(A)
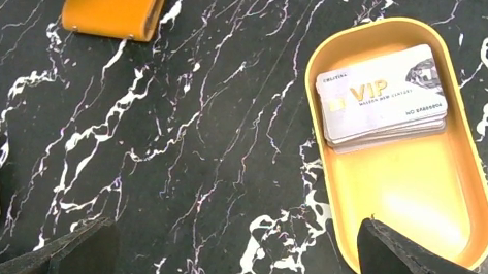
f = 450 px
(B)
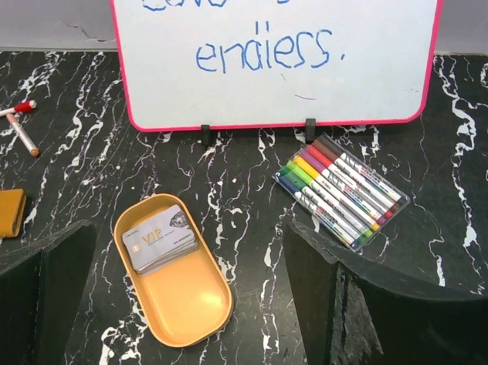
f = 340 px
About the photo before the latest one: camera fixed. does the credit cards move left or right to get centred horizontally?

left

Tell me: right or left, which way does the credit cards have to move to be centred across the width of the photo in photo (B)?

right

